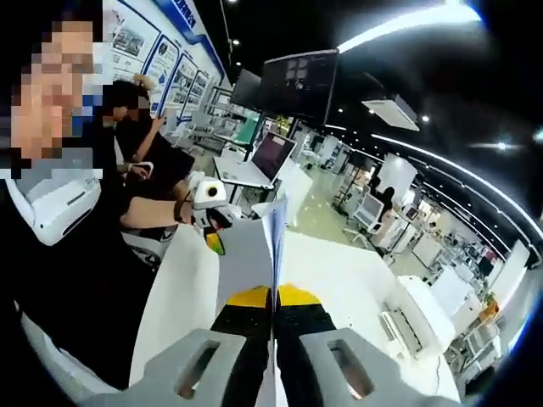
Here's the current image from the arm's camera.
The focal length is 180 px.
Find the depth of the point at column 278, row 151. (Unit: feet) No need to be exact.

Roughly 3 ft

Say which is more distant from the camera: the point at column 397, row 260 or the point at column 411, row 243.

The point at column 411, row 243

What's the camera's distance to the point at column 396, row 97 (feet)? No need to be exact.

Roughly 6 ft

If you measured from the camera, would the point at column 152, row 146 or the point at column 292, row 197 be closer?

The point at column 152, row 146

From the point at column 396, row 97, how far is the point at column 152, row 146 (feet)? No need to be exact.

Roughly 11 ft

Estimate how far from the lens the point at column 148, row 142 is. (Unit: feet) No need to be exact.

Roughly 4 ft

